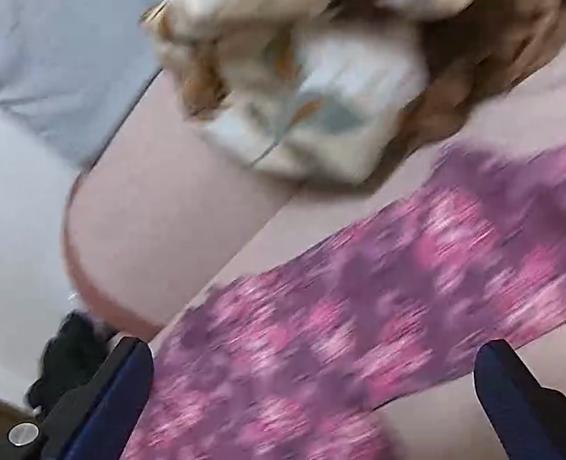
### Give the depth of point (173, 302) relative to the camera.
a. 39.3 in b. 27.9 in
b

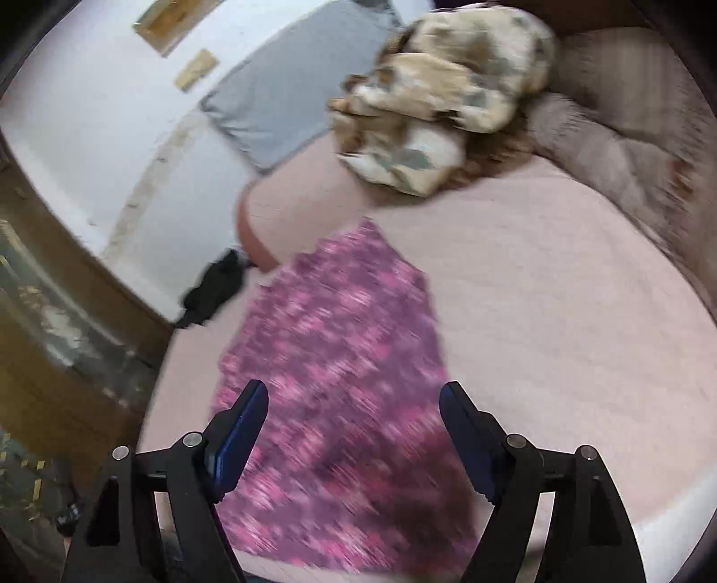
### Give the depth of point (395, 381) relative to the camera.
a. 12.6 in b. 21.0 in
a

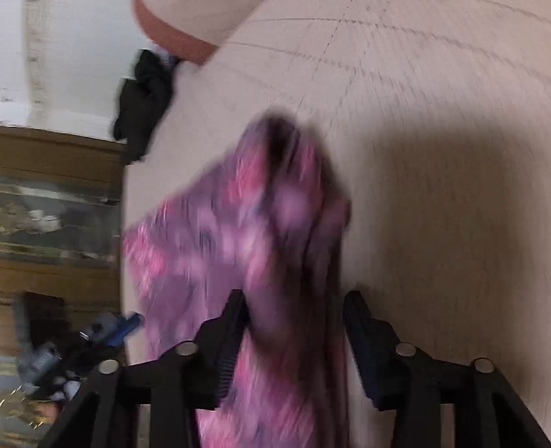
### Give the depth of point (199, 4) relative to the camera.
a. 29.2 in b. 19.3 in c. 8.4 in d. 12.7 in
d

